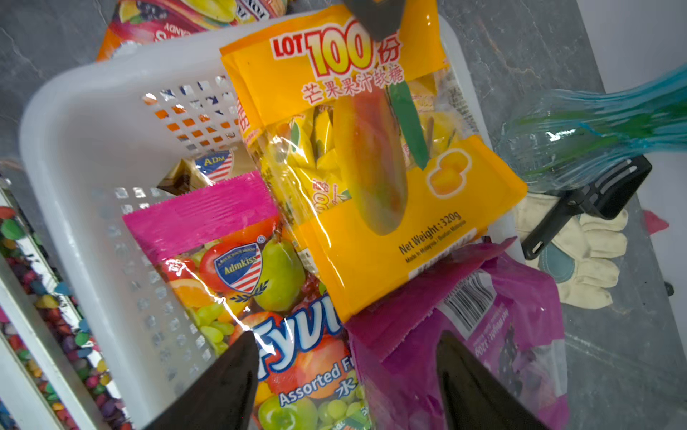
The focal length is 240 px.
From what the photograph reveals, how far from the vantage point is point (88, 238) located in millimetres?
121

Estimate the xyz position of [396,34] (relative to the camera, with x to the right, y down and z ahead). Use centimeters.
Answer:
(3.0, -9.3, 13.7)

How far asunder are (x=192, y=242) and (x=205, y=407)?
114 millimetres

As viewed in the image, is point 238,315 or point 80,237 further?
point 238,315

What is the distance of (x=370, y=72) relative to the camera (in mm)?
135

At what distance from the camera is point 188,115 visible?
0.518 ft

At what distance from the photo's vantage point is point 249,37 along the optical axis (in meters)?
0.116

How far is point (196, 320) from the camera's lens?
15.9 cm

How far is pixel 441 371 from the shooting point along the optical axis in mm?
93

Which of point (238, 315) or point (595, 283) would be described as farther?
point (595, 283)

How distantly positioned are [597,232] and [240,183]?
475 millimetres

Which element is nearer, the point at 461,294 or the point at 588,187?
the point at 461,294

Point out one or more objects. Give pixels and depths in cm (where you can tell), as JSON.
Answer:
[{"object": "pink-edged clear fruit bag", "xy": [238, 268]}, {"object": "flag shield", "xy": [202, 169], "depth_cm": 17.3}, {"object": "purple grape bag", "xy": [483, 335], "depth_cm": 14.2}]

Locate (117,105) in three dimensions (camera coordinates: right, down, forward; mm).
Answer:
(-123, -53, 130)

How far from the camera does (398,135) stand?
5.45 inches

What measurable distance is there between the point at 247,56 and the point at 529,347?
9.19 inches

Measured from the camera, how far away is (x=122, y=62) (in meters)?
0.125

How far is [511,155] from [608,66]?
22.6 centimetres
